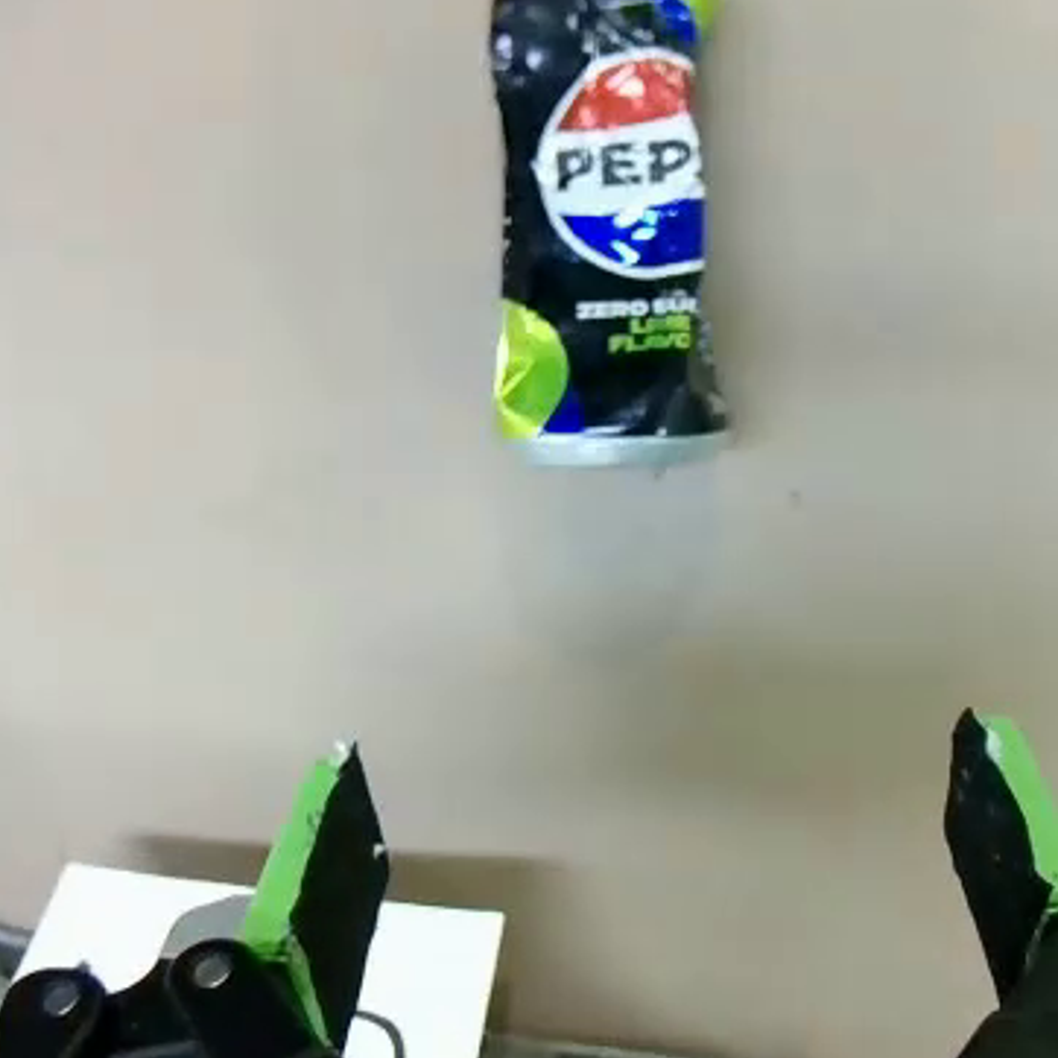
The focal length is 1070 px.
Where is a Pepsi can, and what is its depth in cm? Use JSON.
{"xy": [615, 200], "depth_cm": 20.7}
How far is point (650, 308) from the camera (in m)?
0.207
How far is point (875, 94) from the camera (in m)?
0.244
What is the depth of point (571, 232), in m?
0.209
